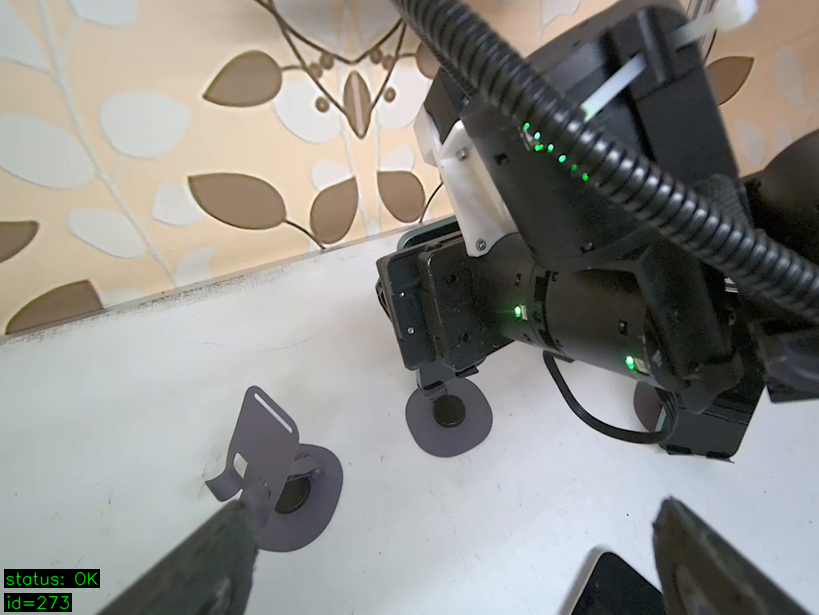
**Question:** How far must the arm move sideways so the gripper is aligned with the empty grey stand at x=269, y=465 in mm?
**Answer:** Left by 128 mm.

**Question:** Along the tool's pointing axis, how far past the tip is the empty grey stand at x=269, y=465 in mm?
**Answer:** 139 mm.

